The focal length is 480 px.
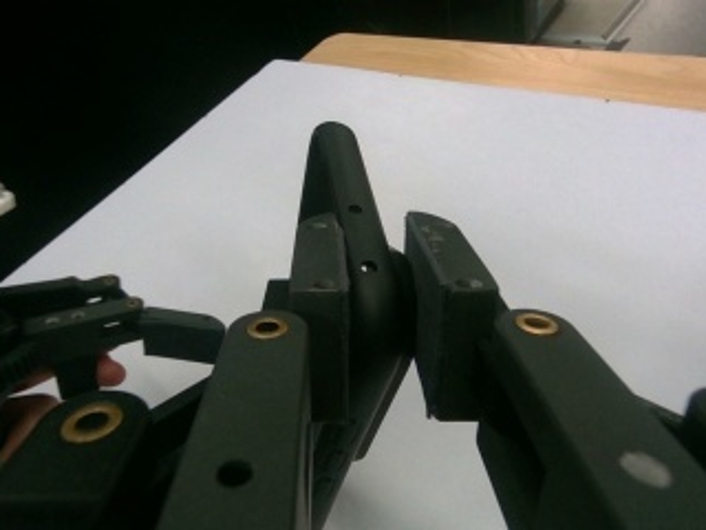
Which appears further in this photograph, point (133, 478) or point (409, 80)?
point (409, 80)

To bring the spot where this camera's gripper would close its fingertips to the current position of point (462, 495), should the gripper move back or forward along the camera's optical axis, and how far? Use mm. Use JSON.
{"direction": "forward", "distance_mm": 115}

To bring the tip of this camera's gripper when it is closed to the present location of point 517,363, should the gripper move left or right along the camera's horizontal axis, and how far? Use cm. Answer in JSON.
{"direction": "right", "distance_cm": 1.7}

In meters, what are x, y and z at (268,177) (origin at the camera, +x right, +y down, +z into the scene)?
(-0.080, -0.082, 0.450)

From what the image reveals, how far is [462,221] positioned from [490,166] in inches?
2.34

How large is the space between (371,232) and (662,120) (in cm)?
33.3

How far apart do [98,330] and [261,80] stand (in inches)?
18.23

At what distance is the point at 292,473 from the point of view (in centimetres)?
4.8

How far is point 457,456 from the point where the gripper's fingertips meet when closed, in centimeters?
16.1

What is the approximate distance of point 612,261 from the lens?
0.931 ft

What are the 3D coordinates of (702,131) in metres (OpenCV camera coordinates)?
(0.234, -0.090, 0.326)

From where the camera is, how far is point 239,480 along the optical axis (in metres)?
0.05

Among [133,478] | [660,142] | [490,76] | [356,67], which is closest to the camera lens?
[133,478]

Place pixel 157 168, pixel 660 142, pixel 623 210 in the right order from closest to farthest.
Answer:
pixel 623 210 → pixel 660 142 → pixel 157 168

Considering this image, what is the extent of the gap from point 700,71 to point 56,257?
0.61 meters

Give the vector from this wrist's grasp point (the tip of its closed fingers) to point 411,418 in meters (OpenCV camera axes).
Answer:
(0.026, 0.074, 0.147)

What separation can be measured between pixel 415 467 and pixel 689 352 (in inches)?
5.75

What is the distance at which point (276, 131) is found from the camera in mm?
501

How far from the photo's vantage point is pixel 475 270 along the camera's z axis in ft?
0.27

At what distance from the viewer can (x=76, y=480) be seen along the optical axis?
0.05m

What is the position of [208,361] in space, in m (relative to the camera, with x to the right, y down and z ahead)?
(-0.071, 0.047, 0.233)

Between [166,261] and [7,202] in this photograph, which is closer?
[7,202]

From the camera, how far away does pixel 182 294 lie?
1.249ft

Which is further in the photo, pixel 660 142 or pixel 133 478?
pixel 660 142

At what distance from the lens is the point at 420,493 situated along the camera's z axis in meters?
0.23

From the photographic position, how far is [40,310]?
0.21 m

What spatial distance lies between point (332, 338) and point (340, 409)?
0.040 feet
